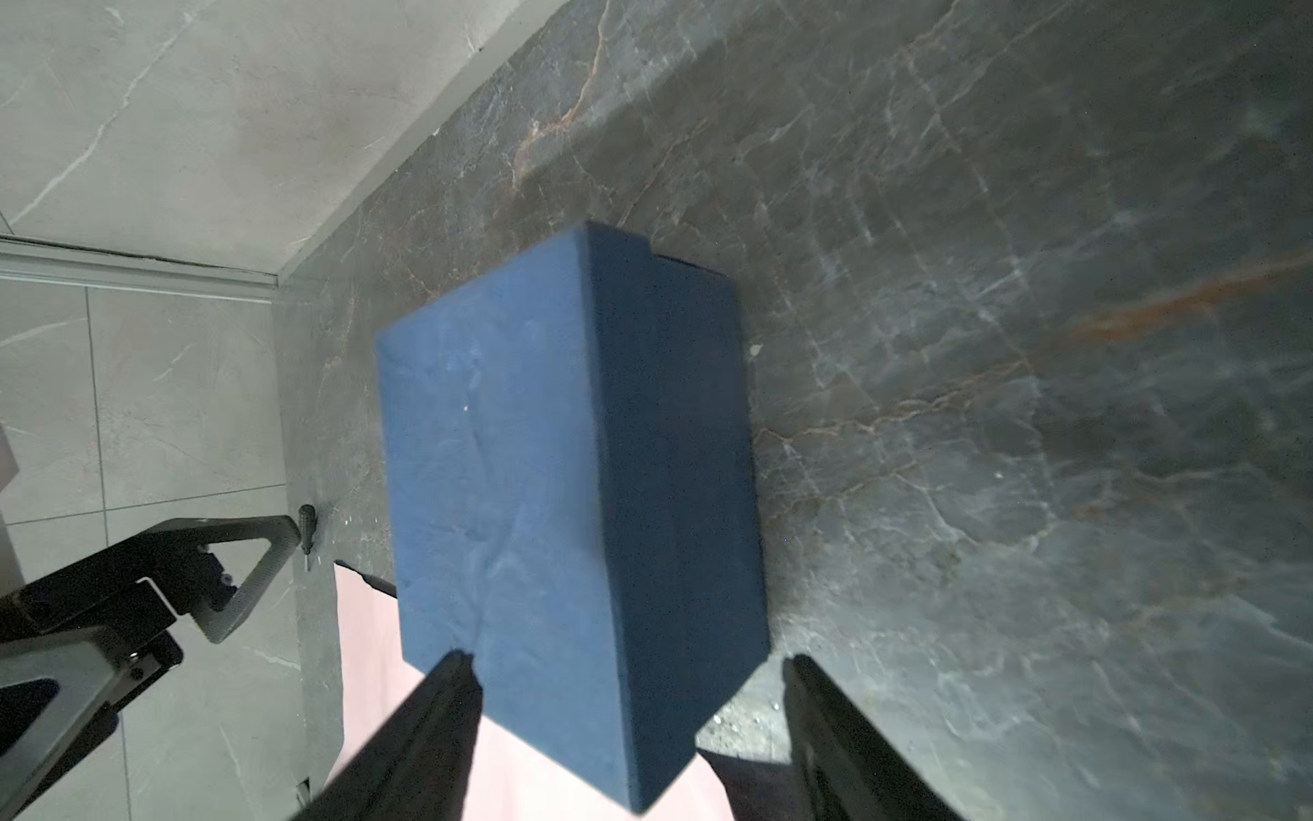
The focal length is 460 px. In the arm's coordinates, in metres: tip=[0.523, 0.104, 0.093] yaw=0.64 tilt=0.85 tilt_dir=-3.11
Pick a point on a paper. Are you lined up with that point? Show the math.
Paper: pixel (522, 788)
Going straight down, the gripper lands at: (790, 565)
Gap right in the image ≈ -0.165 m
Gap up in the image ≈ -0.165 m
Image right, in the arm's axes = (cos(yaw), sin(yaw)) = (cos(0.64), sin(0.64)) = (0.802, 0.597)
Image up, in the arm's axes = (-sin(yaw), cos(yaw)) = (-0.597, 0.802)
Move = gap right × image right + gap up × image up = -0.165 × (0.802, 0.597) + (-0.165) × (-0.597, 0.802) = (-0.034, -0.231) m
New position = tip + move = (0.523, 0.104) + (-0.034, -0.231) = (0.489, -0.127) m
Length of the move = √((-0.034)² + (-0.231)²) = 0.233 m
Lined up (within 0.02 m)? 0.233 ≥ 0.02, so no
